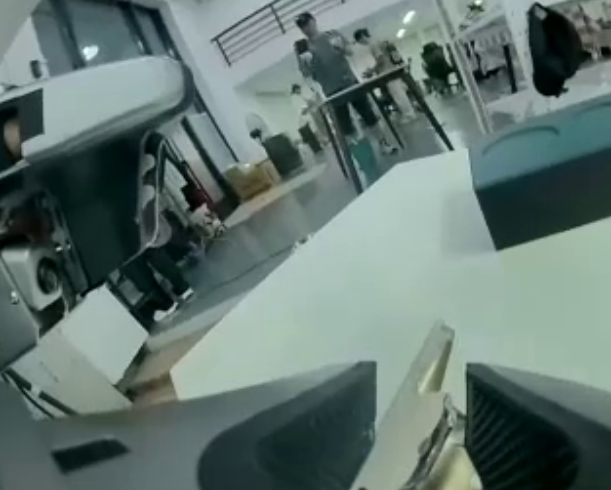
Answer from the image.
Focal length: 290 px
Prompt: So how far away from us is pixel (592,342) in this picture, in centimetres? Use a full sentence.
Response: From the lens, pixel (592,342) is about 10.6 cm away.

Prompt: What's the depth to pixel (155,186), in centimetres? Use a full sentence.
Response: In this image, the depth of pixel (155,186) is roughly 17.5 cm.

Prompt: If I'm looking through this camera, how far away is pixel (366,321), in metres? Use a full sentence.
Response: Pixel (366,321) is at a depth of 0.262 m.

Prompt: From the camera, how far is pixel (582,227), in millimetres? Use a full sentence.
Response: Pixel (582,227) has a depth from the camera of 167 mm.

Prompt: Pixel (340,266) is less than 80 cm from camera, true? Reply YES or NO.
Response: YES.

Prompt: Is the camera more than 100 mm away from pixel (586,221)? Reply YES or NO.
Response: YES.

